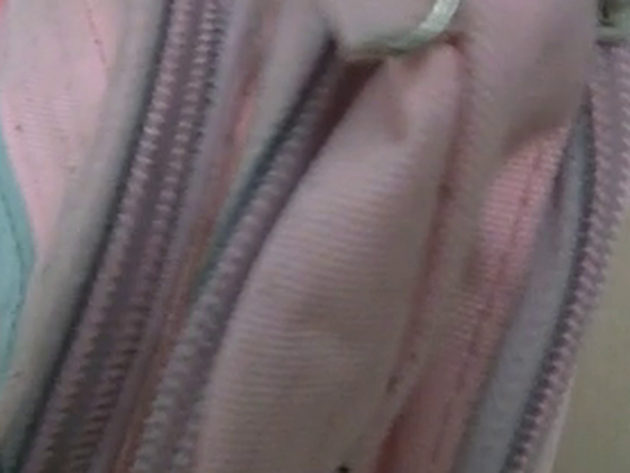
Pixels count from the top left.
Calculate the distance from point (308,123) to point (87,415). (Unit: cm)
4.4 cm

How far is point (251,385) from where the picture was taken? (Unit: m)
0.090 m

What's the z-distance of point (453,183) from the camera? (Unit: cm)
8.3 cm

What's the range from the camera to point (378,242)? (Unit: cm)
8.4 cm

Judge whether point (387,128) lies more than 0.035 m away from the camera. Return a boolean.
True

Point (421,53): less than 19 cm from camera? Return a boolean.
True

